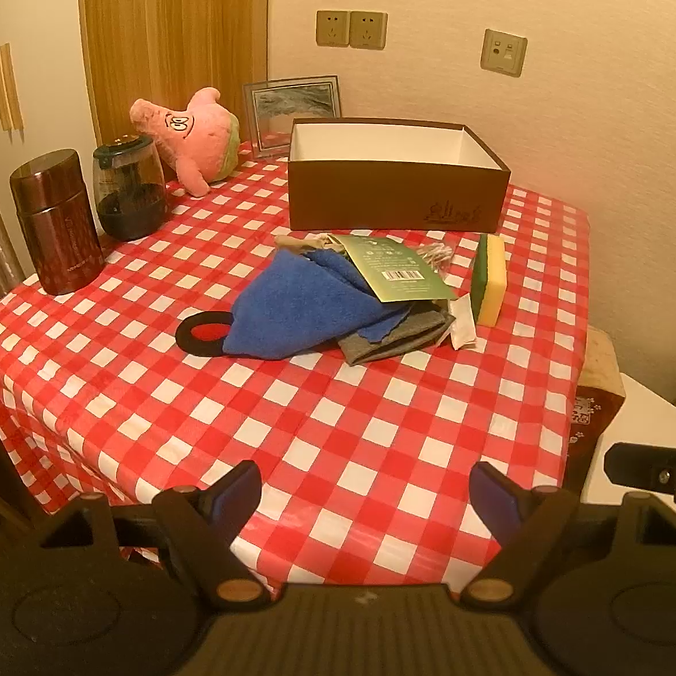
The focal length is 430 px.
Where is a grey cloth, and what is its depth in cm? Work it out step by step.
Location: (426, 322)
Edges: (346, 359), (446, 311)
Size in the image = √((446 − 346)² + (359 − 311)²) = 111 px
True size ≈ 12.4 cm
Distance from the camera = focal length × true size ÷ size in the image = 430 × 12.4 ÷ 111 = 48.0 cm
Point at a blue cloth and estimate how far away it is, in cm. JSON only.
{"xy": [298, 304], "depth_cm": 44.1}
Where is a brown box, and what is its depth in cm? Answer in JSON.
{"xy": [352, 172], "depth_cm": 57.3}
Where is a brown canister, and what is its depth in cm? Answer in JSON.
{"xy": [49, 190], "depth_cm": 41.7}
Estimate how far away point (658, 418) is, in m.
0.837
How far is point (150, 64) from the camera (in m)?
0.565
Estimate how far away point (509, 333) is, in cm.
50.8
